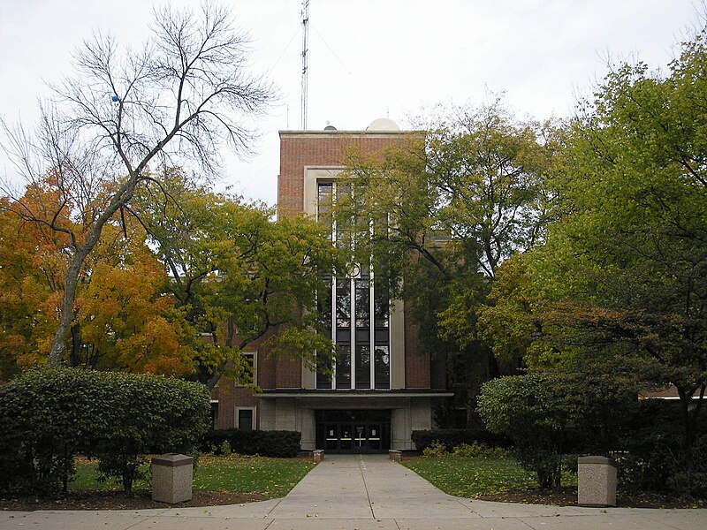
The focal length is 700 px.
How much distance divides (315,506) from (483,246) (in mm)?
20106

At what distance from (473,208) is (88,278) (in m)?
16.2

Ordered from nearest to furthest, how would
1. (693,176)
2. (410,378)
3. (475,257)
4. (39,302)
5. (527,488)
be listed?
(527,488), (693,176), (39,302), (475,257), (410,378)

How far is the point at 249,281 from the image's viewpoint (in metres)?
31.1

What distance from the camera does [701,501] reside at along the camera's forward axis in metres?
12.4

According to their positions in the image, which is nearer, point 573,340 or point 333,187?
point 573,340

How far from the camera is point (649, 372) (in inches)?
500

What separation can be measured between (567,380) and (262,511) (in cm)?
626

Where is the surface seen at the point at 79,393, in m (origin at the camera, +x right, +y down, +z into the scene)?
(-4.80, 2.25, 12.33)

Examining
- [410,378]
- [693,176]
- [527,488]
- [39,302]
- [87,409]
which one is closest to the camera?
[87,409]

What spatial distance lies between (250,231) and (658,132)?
59.2 feet

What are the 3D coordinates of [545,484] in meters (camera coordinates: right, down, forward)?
(4.05, 4.63, 14.84)

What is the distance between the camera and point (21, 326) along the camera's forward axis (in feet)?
89.7

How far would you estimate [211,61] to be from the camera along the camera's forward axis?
20.3 metres

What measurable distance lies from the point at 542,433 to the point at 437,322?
1964 cm

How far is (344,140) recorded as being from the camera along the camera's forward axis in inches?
1582

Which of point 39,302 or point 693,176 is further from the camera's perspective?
point 39,302

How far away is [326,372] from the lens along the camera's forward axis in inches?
1356

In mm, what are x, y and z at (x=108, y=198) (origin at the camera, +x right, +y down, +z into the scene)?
(-8480, -2307, 24344)

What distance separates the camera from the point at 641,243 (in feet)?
55.8

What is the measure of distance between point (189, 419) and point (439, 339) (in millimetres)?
21709

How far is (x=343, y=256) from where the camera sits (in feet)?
112

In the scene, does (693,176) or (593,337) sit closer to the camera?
(593,337)
